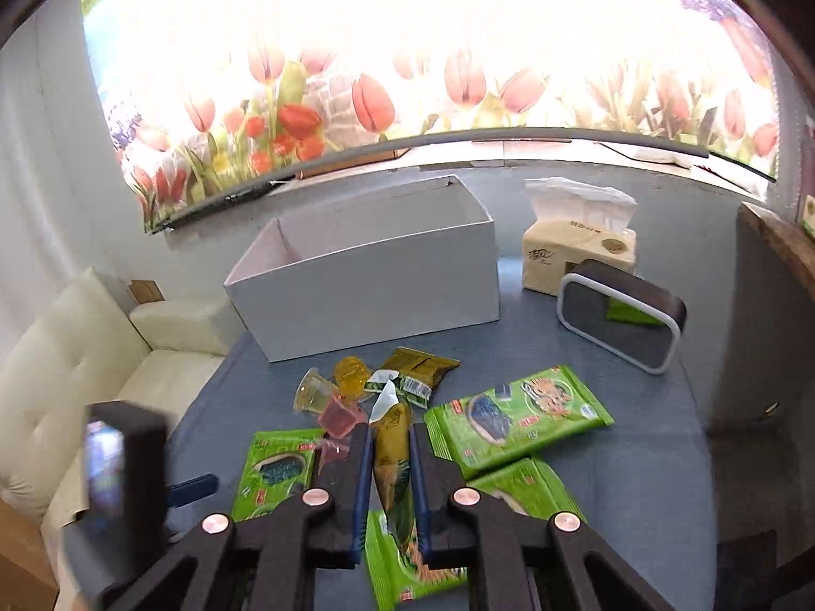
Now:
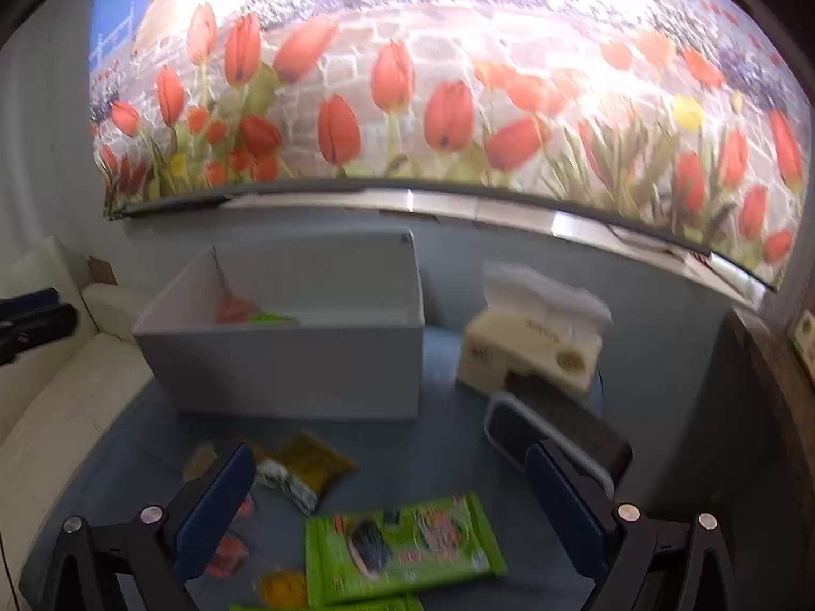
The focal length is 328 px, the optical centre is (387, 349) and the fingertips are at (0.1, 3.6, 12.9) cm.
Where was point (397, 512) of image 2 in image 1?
[506, 386]
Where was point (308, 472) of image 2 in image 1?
[417, 371]
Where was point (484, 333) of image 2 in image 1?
[540, 236]
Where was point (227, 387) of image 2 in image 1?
[316, 323]
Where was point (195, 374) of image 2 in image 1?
[289, 312]
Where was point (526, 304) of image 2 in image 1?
[567, 207]
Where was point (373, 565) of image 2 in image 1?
[498, 433]
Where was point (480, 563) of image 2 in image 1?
[590, 414]
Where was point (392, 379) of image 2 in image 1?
[474, 279]
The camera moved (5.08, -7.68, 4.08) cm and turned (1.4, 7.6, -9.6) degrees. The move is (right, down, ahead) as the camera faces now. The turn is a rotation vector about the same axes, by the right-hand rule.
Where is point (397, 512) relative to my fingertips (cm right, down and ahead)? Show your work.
In image 1: (506, 386)
Lens distortion: too large to triangulate
Estimated depth ≈ 23.8 cm
Right of the camera ≈ 0.8 cm
Down from the camera ≈ 12.9 cm
Offset = (right, down, depth) - fingertips = (0.8, 12.9, 23.8) - (0.1, 3.6, 12.9) = (0.7, 9.3, 10.9) cm
Between the fingers? no
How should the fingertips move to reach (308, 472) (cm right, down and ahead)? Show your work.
In image 1: (417, 371)
Lens distortion: too large to triangulate
Estimated depth ≈ 26.2 cm
Right of the camera ≈ -6.8 cm
Down from the camera ≈ 10.5 cm
Offset = (right, down, depth) - fingertips = (-6.8, 10.5, 26.2) - (0.1, 3.6, 12.9) = (-6.9, 6.9, 13.3) cm
Between the fingers? no
